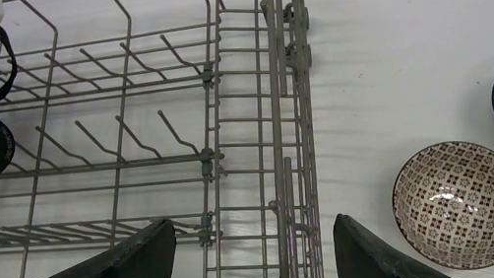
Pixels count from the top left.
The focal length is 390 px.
Measuring sideways from the patterned bowl at (x=461, y=199), which edge of the frame, right or left, could a ruler reach only in the longest distance? left
To tow the rack at (x=159, y=101) further from the centre of the photo, which side of it should the rope be tied to, left or right? left
